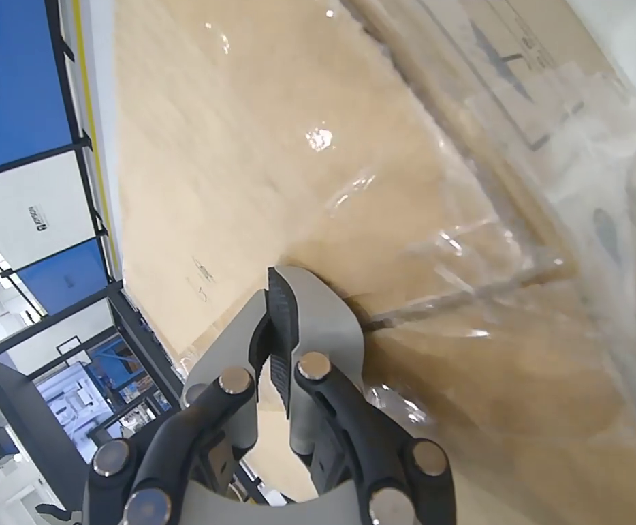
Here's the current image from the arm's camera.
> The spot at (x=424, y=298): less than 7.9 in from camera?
Yes.
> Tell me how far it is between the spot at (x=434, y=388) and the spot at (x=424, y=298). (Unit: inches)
1.3 in.
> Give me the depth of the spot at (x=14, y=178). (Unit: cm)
234.8 cm.
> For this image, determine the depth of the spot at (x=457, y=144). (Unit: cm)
6.8 cm.
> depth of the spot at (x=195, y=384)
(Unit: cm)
8.3 cm.
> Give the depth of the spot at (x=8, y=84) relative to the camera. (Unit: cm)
181.0 cm.
